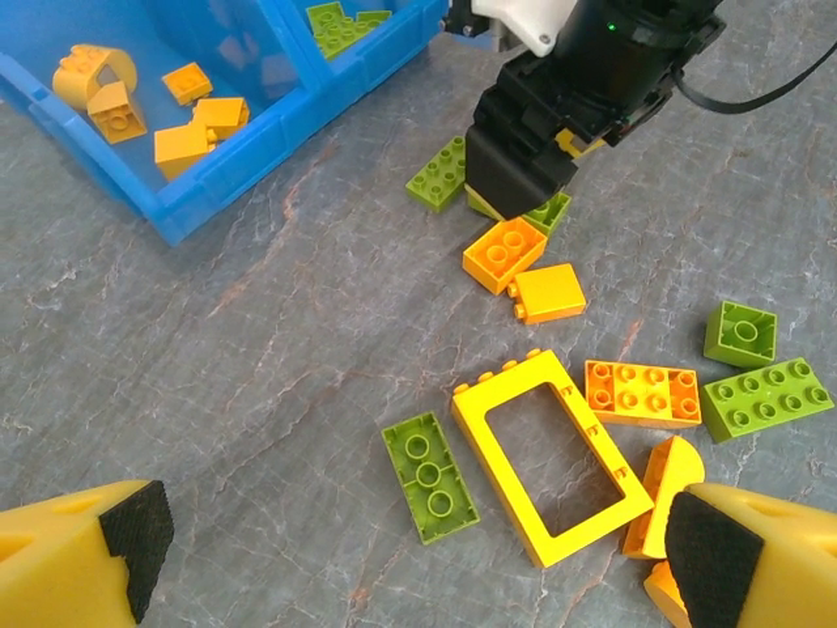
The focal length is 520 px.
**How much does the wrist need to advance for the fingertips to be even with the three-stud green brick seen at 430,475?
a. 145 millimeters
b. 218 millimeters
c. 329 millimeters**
a

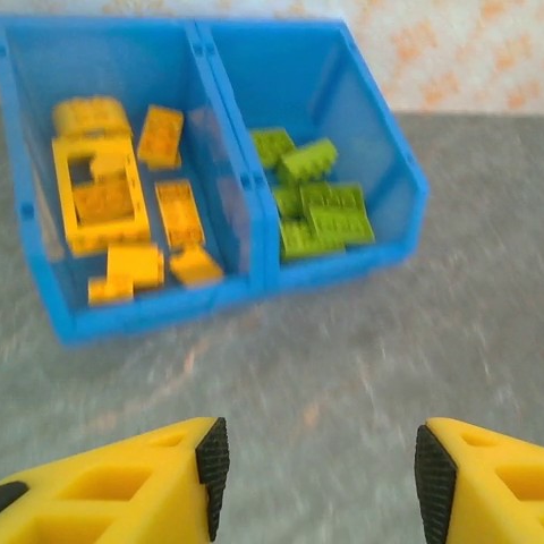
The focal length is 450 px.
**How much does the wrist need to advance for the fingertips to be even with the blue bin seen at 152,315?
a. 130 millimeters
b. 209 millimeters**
b

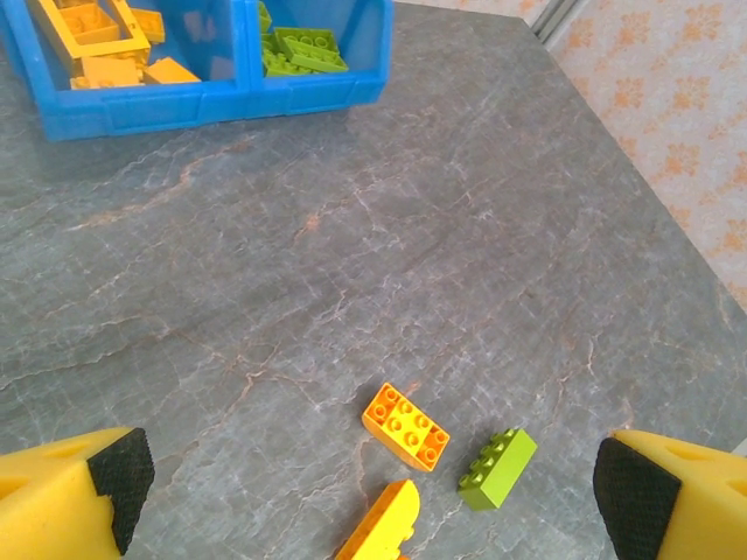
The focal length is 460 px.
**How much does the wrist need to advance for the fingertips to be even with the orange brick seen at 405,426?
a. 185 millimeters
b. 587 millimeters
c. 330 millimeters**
a

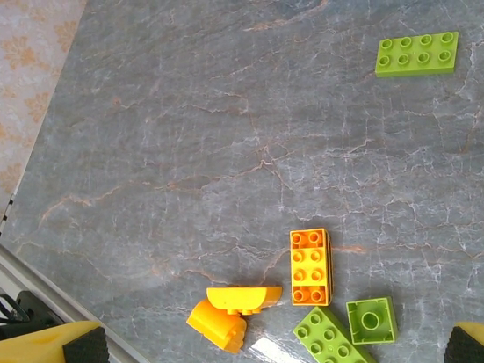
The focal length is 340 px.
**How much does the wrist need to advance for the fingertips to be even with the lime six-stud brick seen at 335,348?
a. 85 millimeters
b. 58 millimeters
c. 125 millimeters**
c

